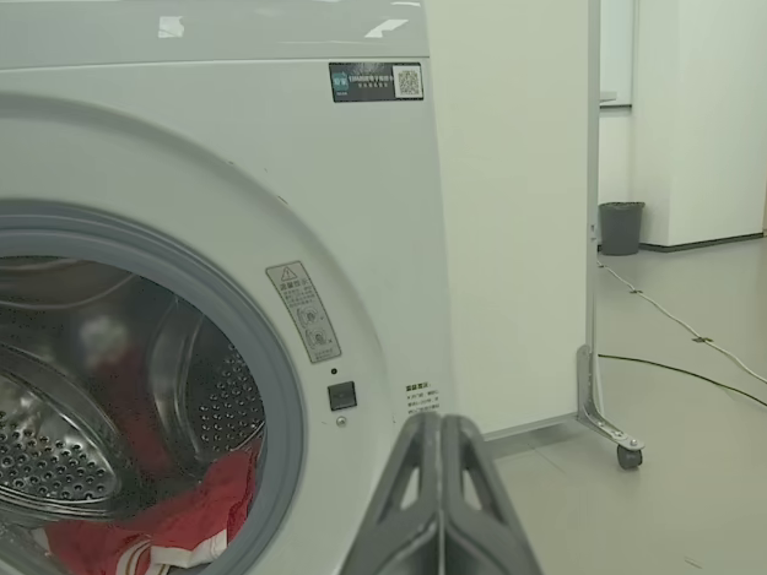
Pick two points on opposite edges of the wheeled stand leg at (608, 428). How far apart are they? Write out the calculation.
Physical size ≈ 24.6 cm
Edge pixels: (577, 370), (631, 469)
Apparent size = √((631 - 577)² + (469 - 370)²) = 113 px
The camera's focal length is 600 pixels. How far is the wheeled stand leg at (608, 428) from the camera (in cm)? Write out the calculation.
Distance from the camera = focal length × physical size / apparent size = 600 × 24.6 / 113 = 130.6 cm
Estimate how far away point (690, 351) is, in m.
1.947
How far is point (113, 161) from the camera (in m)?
0.355
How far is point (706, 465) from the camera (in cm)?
127.0
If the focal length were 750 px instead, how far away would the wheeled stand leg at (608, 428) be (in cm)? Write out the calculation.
Distance from the camera = focal length × physical size / apparent size = 750 × 24.6 / 113 = 163.3 cm
